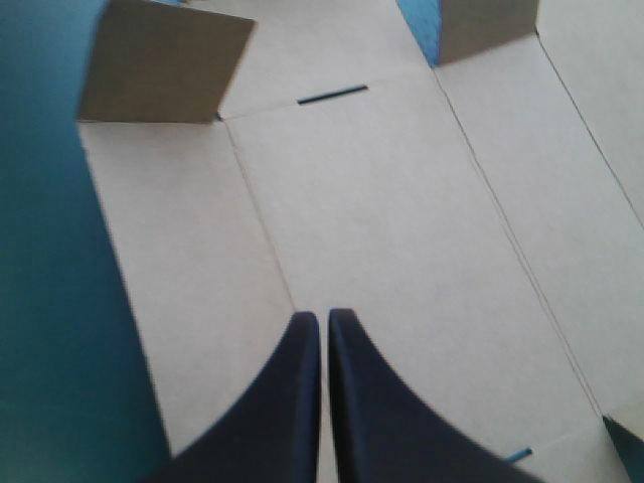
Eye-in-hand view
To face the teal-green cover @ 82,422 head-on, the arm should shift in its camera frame down.
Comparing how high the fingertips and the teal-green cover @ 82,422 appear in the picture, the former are higher.
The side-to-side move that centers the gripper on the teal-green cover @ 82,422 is 13.9 cm to the left.
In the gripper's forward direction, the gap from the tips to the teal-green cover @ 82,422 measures 13.4 cm.
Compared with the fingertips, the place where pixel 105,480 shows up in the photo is lower.
